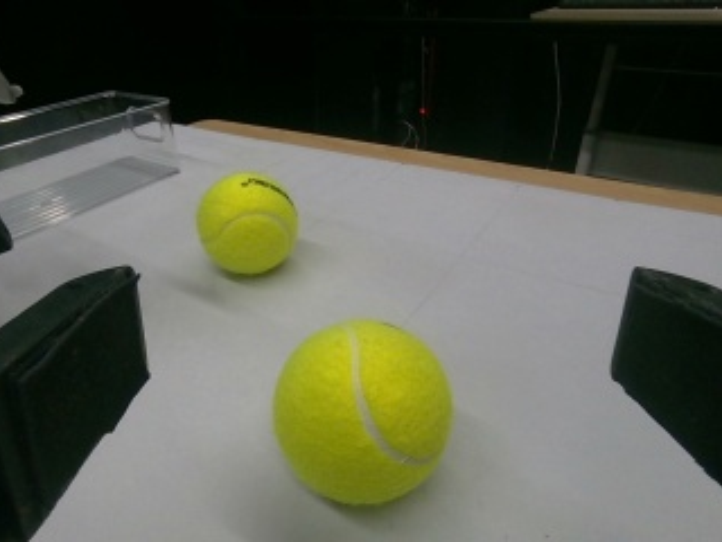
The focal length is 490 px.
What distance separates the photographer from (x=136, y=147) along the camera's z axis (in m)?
0.447

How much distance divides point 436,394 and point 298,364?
0.048m

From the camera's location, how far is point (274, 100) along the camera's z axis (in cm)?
145.1

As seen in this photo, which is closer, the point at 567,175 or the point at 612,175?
the point at 567,175

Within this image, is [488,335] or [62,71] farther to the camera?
[62,71]

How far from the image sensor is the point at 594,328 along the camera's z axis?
10.87 inches

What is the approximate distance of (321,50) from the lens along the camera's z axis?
1.448m

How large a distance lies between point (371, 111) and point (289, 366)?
4.575ft

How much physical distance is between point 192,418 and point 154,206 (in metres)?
0.263

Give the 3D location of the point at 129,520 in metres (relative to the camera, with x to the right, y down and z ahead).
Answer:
(-0.087, 0.094, 0.179)

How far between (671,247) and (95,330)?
1.244 ft

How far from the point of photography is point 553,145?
1.598 meters

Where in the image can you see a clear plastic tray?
(53,159)

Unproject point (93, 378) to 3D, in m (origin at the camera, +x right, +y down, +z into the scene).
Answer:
(-0.041, 0.016, 0.073)

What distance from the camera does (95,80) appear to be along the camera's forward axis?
0.999m

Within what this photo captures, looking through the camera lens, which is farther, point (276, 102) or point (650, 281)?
point (276, 102)

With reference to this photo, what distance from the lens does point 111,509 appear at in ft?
0.601

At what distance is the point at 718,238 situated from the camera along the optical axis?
36.3 centimetres
